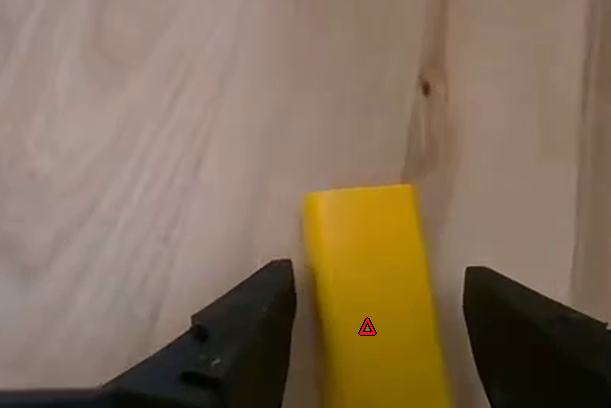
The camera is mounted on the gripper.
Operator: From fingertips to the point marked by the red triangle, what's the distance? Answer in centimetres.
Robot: 0.9 cm
